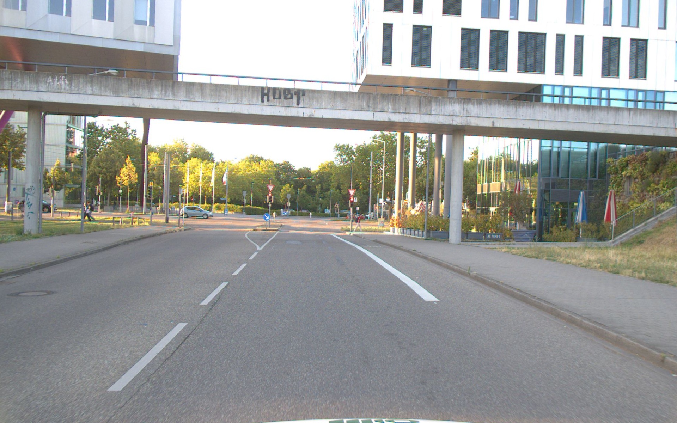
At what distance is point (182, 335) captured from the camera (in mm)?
6871

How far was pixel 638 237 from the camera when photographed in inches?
957

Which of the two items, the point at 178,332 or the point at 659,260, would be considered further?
the point at 659,260

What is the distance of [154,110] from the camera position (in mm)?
26818

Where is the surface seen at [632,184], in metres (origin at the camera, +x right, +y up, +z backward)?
(18.74, 1.49, -36.99)

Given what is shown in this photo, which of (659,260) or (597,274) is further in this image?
(659,260)

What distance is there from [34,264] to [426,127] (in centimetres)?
1978

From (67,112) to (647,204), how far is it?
3362cm

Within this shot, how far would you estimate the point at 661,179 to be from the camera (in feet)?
111

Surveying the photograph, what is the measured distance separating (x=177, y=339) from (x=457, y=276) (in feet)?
26.4

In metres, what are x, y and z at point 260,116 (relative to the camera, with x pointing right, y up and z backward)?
(-4.02, 4.21, -27.43)

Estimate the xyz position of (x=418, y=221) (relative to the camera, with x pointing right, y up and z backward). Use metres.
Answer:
(4.80, -0.80, -36.91)

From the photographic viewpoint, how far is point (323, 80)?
27.0 metres

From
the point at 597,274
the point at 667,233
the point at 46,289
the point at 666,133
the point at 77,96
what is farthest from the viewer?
the point at 666,133

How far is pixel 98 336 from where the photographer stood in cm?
679

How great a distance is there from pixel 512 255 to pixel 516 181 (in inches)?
763

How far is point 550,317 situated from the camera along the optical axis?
26.8 ft

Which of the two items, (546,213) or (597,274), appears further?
(546,213)

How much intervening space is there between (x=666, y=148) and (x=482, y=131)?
12.7 meters

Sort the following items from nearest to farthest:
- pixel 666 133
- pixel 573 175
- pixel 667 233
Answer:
pixel 667 233, pixel 666 133, pixel 573 175

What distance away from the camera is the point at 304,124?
29.7 metres

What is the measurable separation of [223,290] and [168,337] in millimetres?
3947

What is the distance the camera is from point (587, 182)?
39894mm
